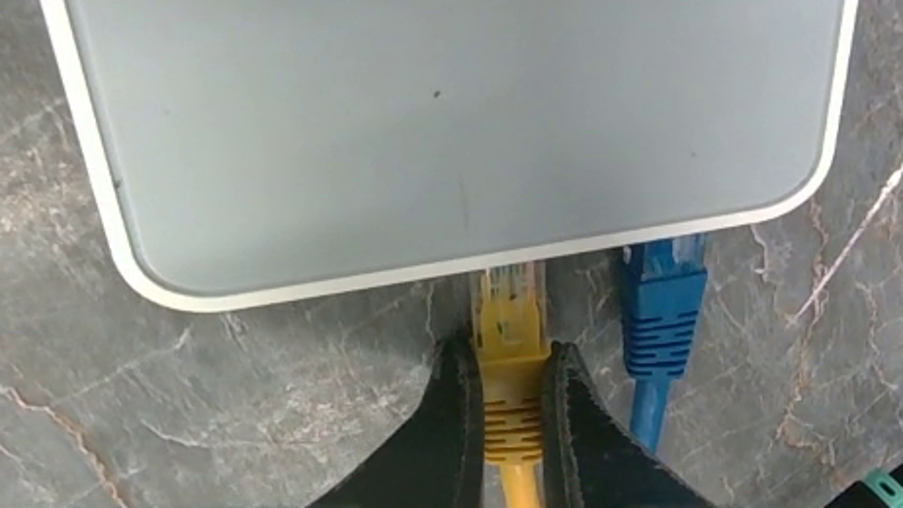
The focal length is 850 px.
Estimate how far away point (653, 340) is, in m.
0.149
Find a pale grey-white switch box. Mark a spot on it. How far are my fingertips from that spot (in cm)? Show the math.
Where the fingertips would meet: pixel (520, 356), depth ≈ 14.9 cm
Pale grey-white switch box: pixel (448, 16), depth ≈ 10.5 cm
Forward = object depth - fingertip depth = 10.5 - 14.9 = -4.4 cm
Right of the fingertips ≈ -0.9 cm
Down from the fingertips ≈ -4.7 cm
Distance = sqrt(forward^2 + right^2 + down^2) = sqrt((-4.4)^2 + (-0.9)^2 + (-4.7)^2) = 6.5 cm
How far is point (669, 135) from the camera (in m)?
0.120
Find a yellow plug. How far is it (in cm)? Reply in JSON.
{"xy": [511, 338], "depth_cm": 13.4}
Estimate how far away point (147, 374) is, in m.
0.137
